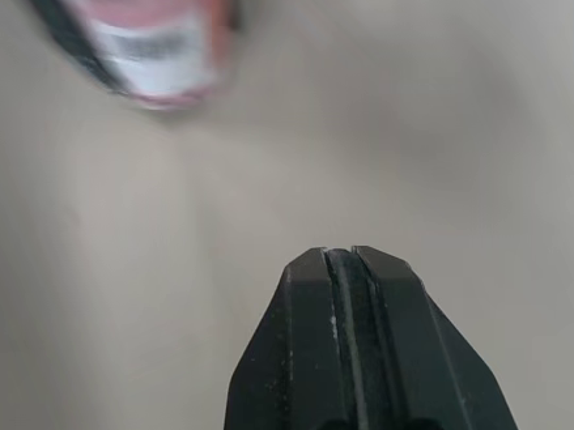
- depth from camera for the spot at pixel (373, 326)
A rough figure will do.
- It's roughly 7 cm from the lens.
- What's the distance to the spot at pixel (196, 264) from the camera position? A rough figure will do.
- Looks like 21 cm.
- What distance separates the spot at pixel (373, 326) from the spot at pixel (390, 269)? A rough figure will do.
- Best guess: 1 cm.
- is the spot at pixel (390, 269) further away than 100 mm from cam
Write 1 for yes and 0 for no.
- 0
